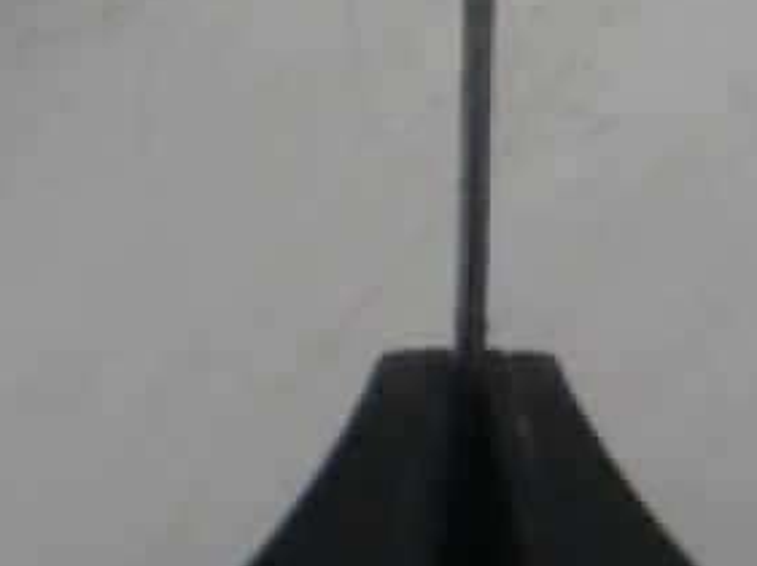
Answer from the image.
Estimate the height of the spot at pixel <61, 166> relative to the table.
0.0 cm
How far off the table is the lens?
20.9 cm
